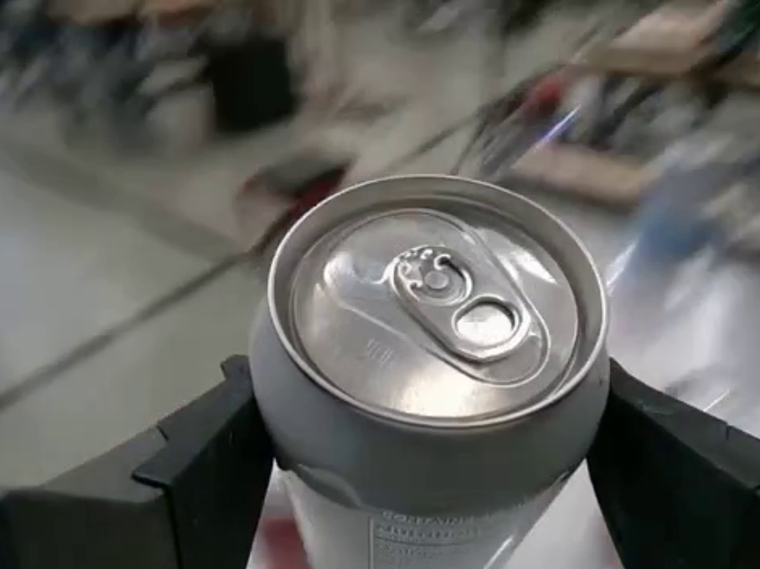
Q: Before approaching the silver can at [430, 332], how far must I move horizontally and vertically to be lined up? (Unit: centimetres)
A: 0.3 centimetres left; 2.2 centimetres up
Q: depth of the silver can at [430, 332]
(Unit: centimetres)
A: 8.0 centimetres
